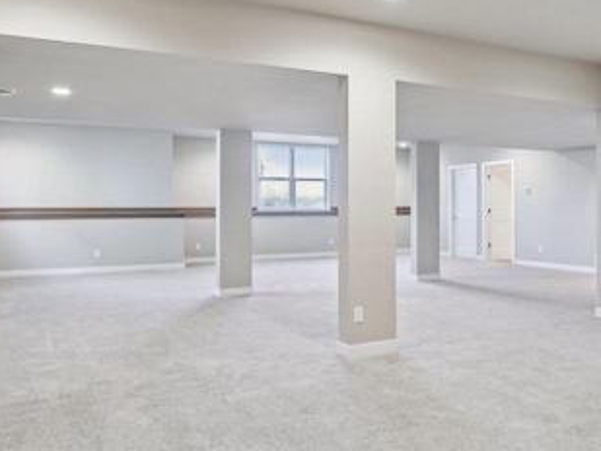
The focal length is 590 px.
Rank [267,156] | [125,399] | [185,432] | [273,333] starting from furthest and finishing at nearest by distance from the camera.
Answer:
[267,156] > [273,333] > [125,399] > [185,432]

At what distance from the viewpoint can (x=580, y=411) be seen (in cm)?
323

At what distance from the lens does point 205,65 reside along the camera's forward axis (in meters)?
4.31

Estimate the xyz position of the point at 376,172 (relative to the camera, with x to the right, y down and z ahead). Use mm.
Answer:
(605, -419, 4572)

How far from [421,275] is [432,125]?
9.48ft

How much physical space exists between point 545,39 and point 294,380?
11.5ft

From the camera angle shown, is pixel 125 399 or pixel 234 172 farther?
pixel 234 172

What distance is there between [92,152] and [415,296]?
610 centimetres

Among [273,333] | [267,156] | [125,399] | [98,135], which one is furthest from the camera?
[267,156]

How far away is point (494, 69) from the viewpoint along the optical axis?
512 centimetres

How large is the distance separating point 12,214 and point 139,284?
266 centimetres

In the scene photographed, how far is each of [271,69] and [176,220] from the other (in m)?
7.02

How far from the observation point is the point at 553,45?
506 centimetres

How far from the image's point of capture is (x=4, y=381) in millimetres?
4143

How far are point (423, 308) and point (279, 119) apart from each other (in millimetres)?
2849

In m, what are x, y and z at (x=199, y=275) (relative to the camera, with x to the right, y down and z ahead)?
(-1.66, 0.83, 10.13)

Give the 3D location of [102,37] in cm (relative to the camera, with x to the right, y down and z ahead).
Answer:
(-121, -116, 376)

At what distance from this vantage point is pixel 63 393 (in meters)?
3.87

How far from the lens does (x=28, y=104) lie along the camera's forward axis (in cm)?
665

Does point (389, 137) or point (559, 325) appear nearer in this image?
point (389, 137)

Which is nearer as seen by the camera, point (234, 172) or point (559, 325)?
point (559, 325)

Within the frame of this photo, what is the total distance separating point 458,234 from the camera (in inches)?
512

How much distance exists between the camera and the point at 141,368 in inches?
174
